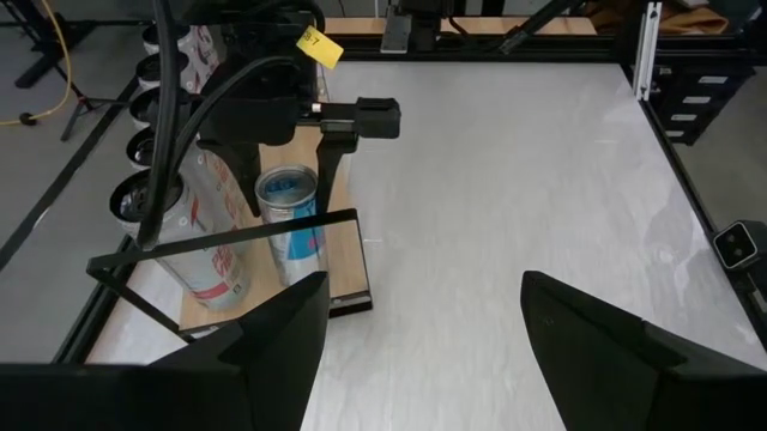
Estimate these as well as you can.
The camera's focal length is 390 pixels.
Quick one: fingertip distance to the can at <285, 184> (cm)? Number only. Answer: 23.9
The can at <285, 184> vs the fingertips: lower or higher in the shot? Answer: higher
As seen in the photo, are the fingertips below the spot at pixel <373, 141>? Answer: yes
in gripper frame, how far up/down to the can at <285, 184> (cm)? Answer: down: 2.8
